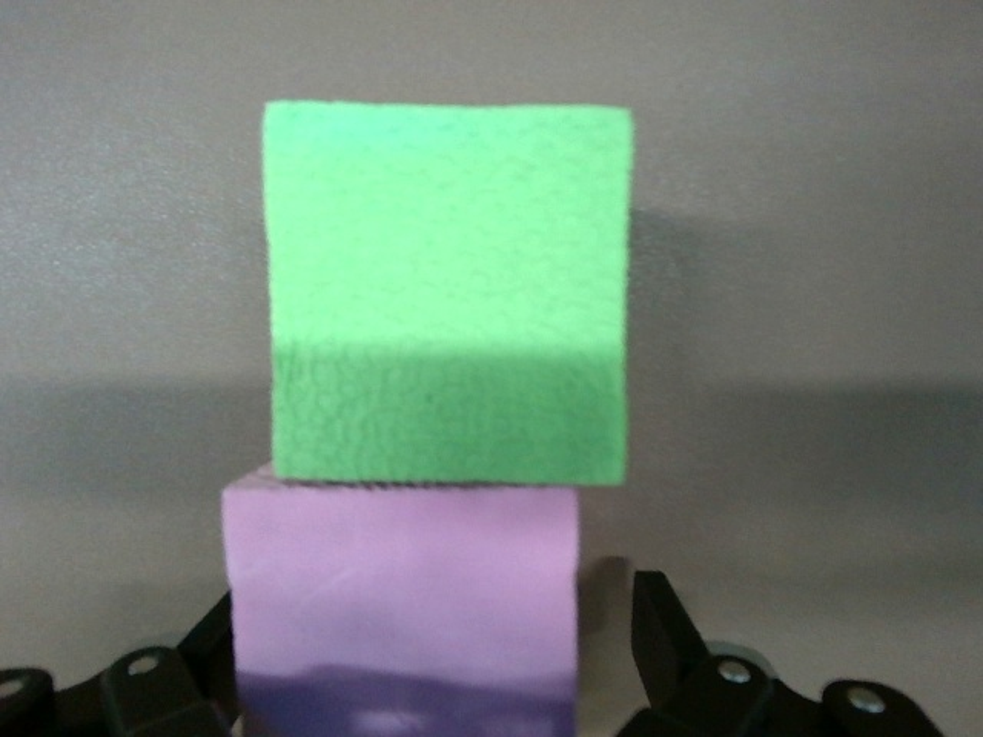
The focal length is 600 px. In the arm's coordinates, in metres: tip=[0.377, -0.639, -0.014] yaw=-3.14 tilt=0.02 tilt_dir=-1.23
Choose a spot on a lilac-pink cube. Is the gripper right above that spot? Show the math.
Lilac-pink cube: at (401, 584)
Spot straight below the gripper: (459, 600)
Gap right in the picture ~ -0.004 m
Gap up in the picture ~ 0.033 m
Picture right, in the arm's axes = (cos(yaw), sin(yaw)) = (cos(-3.14), sin(-3.14)) = (-1.000, -0.002)
Picture up, in the arm's axes = (-sin(yaw), cos(yaw)) = (0.002, -1.000)
Move = gap right * picture right + gap up * picture up = -0.004 * (-1.000, -0.002) + 0.033 * (0.002, -1.000) = (0.004, -0.033) m
Target = tip + move = (0.377, -0.639) + (0.004, -0.033) = (0.381, -0.672) m
Distance to move = sqrt(0.004**2 + (-0.033)**2) = 0.033 m
Lined up (within 0.02 m)? 0.033 >= 0.02, so no
